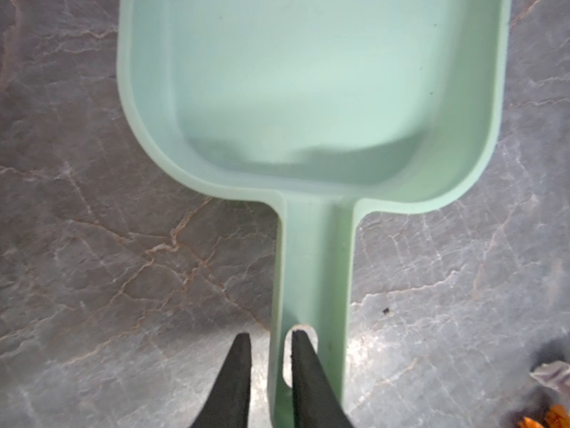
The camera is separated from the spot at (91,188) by 3.9 inches.
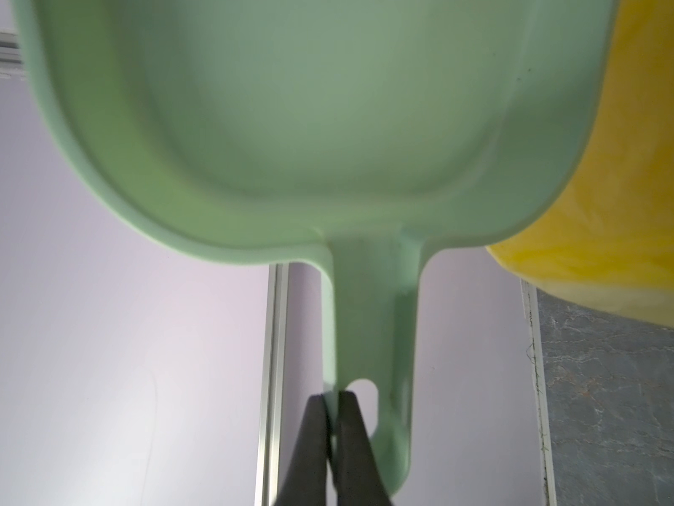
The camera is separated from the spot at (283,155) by 3.4 inches.
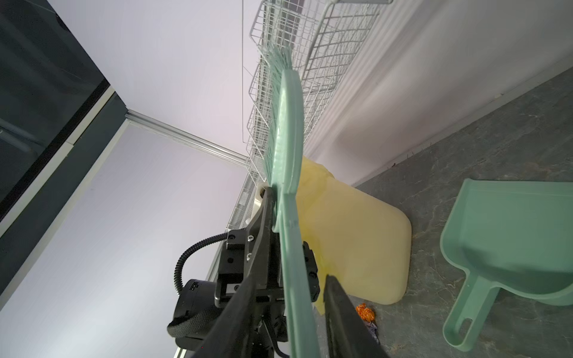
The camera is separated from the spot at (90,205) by 29.6 inches.
